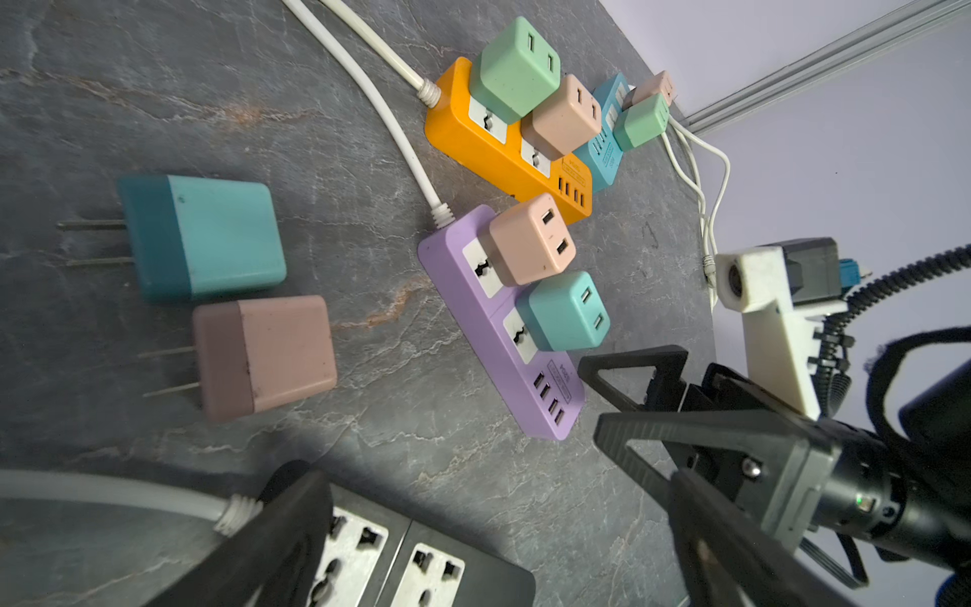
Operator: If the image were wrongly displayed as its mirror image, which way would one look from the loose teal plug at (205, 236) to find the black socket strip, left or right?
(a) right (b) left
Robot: (b) left
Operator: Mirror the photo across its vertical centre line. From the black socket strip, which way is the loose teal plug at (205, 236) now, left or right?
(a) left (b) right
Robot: (b) right
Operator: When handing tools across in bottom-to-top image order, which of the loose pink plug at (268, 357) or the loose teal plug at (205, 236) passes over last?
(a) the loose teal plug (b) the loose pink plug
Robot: (a) the loose teal plug
